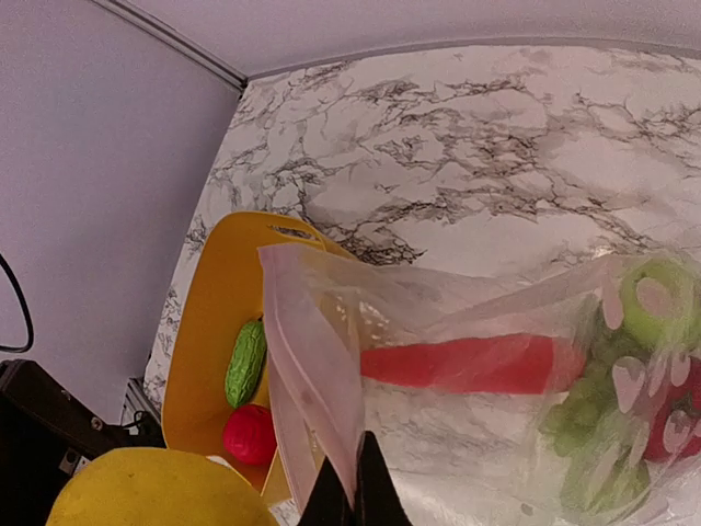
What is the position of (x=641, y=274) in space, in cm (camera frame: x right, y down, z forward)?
(24.6, 1.2, 24.3)

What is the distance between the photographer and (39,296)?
0.57m

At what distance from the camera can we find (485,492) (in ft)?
0.92

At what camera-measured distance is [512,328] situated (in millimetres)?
311

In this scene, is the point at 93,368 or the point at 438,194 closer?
the point at 438,194

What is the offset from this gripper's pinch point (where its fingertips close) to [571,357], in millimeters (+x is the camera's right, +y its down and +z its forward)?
(188, 29, 171)

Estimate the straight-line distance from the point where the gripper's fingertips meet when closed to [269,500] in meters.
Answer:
0.28

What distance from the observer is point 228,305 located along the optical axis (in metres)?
0.47

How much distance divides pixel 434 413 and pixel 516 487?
0.351ft

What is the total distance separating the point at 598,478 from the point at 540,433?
67 mm

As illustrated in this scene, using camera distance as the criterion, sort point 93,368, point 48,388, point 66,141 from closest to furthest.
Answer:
point 48,388
point 66,141
point 93,368

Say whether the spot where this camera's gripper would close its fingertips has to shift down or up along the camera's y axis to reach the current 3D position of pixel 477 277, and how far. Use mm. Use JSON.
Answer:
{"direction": "up", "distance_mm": 34}

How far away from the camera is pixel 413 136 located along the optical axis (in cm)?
43.5

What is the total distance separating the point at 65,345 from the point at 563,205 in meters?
0.86

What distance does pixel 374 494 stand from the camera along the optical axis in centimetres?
6.5

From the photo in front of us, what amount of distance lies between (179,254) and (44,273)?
12.01 inches

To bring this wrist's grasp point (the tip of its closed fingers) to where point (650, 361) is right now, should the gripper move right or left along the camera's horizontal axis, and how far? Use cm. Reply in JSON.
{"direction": "right", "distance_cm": 22.9}

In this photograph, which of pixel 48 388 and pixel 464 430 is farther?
pixel 464 430

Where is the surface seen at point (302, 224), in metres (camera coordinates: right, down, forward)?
(-0.036, -0.033, 0.345)

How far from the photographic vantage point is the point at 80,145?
578mm

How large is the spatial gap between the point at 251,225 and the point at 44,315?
0.52 metres

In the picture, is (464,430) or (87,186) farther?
(87,186)

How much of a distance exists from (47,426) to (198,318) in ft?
1.17

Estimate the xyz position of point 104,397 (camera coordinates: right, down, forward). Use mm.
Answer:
(-529, 307, 691)

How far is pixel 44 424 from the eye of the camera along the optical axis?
0.10 metres

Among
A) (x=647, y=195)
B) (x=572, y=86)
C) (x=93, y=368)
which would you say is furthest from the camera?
(x=93, y=368)

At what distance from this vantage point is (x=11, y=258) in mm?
513
